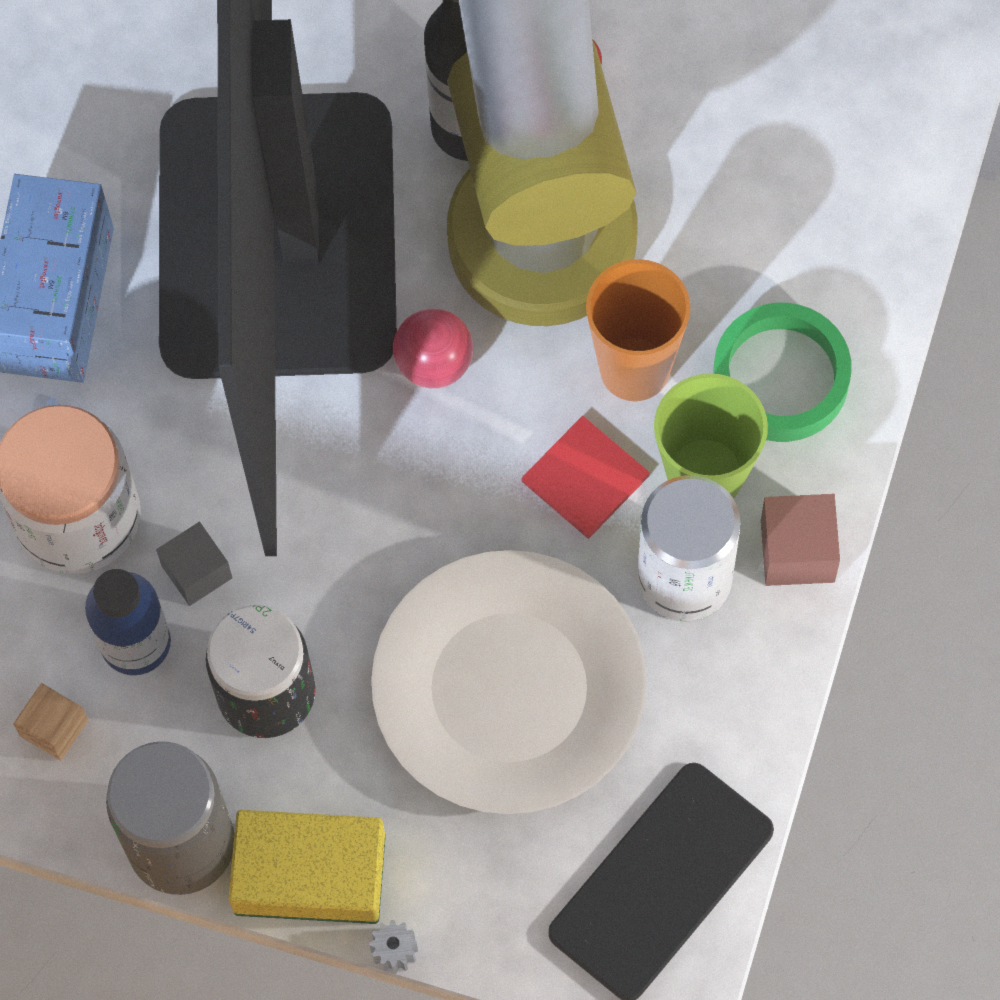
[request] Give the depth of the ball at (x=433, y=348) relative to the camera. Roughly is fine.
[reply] roughly 8 feet
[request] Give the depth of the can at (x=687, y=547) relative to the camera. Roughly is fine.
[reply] roughly 8 feet
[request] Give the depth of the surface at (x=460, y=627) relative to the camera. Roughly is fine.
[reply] roughly 8 feet
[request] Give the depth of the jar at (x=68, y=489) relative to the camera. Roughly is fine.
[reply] roughly 8 feet
